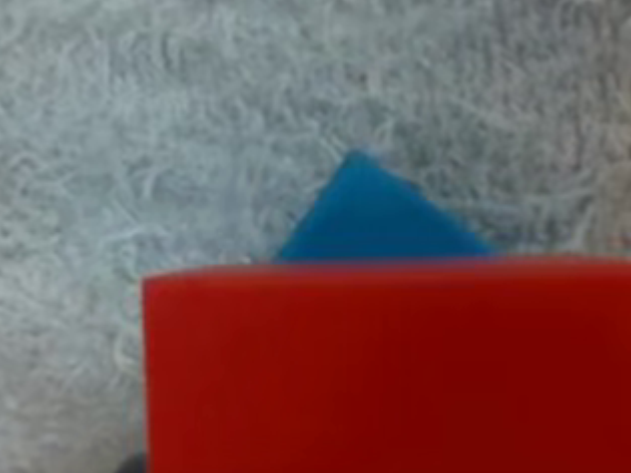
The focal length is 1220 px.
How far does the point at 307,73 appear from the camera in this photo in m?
0.181

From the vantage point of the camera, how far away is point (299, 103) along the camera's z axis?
181 millimetres

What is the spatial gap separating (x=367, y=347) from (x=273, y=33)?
0.087 m

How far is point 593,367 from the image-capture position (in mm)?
102

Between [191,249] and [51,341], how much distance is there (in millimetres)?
25

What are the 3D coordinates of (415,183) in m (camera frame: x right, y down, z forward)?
(0.015, -0.008, 0.180)

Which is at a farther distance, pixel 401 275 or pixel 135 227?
pixel 135 227

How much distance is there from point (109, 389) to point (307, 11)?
64 millimetres

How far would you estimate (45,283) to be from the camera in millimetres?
184

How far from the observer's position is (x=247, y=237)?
0.182m

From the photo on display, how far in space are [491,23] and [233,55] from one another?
0.038m

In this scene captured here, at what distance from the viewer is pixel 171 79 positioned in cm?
18.2

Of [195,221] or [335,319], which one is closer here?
[335,319]

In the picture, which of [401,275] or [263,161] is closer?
[401,275]

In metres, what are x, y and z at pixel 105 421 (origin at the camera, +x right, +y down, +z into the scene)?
(-0.032, 0.028, 0.183)

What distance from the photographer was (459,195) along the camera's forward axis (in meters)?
0.179

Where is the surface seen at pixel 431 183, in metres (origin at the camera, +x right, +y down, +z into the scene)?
(0.017, -0.008, 0.180)

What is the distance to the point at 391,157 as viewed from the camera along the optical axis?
18.0 cm

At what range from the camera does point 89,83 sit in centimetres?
18.3

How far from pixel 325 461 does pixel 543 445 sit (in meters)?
0.018
